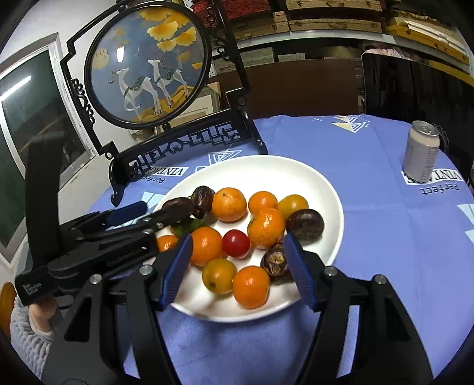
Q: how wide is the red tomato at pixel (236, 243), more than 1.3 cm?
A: Yes.
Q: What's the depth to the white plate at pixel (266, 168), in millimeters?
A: I'd estimate 290 mm.
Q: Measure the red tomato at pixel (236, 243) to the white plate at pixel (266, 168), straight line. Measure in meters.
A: Around 0.150 m.
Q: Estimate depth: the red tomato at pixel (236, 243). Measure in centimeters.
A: Somewhere near 17.9 cm.
